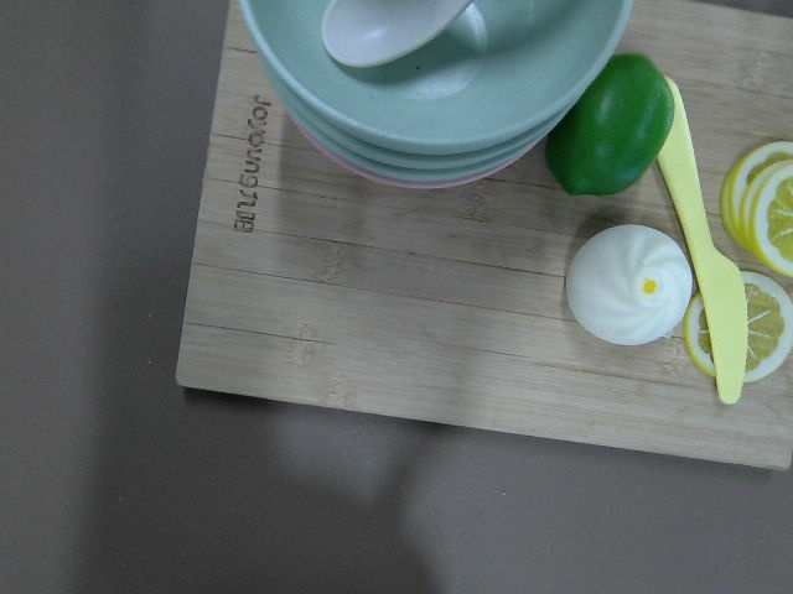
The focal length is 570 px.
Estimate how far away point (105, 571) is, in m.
0.31
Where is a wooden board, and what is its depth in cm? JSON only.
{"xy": [345, 291], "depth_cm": 30.0}
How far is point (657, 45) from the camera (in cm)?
30.4
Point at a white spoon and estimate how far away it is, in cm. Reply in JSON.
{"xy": [364, 31], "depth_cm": 23.4}
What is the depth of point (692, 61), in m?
0.30
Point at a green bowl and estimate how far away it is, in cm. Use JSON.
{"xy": [513, 62], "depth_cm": 23.9}
